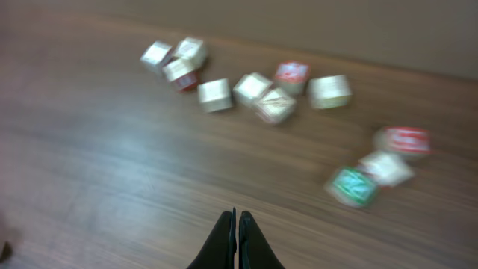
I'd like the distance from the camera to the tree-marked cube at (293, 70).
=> 29.8 cm.
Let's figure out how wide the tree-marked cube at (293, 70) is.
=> 3.7 cm.
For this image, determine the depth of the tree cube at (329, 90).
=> 28.5 cm.
